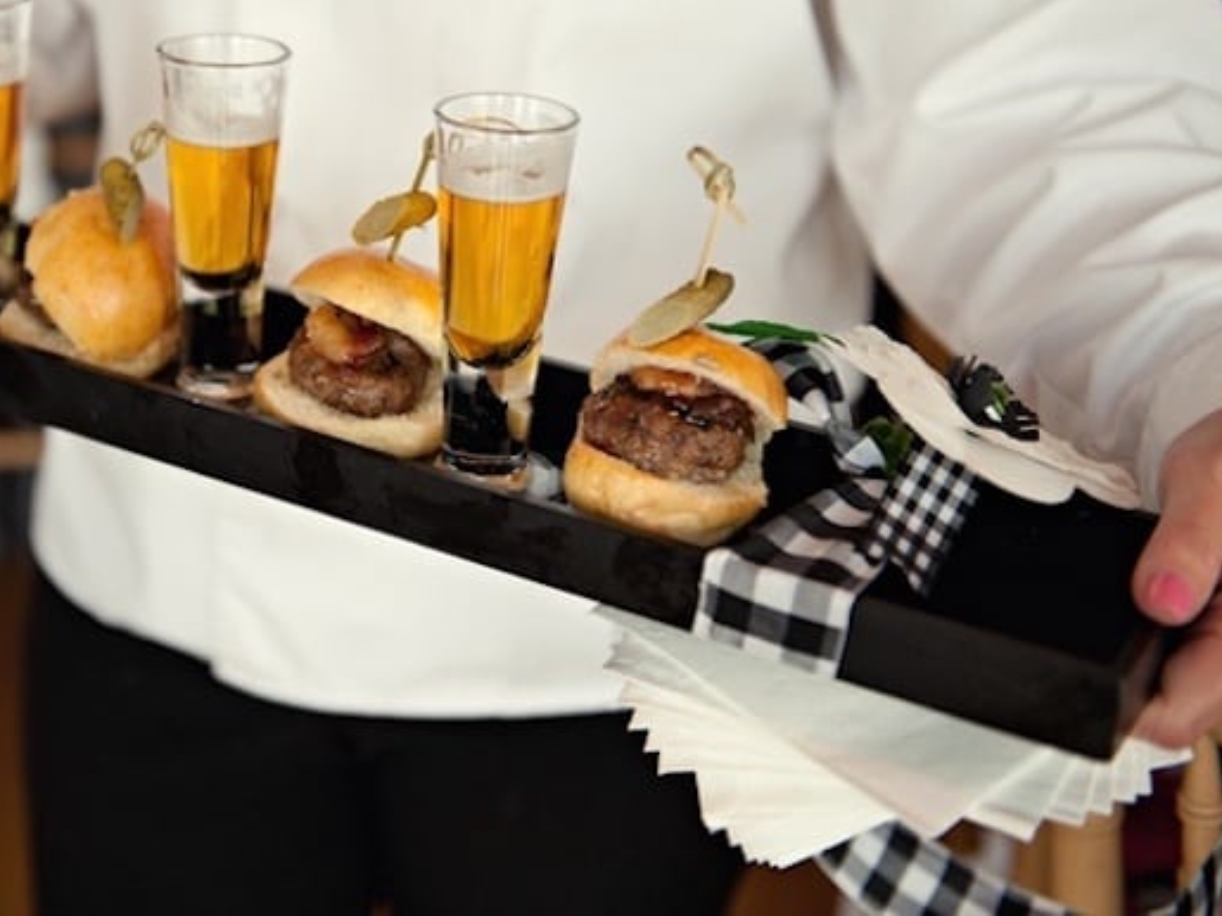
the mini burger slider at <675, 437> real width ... 6 cm
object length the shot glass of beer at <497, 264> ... 10 cm
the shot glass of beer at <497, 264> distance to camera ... 76 cm
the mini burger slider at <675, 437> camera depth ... 76 cm
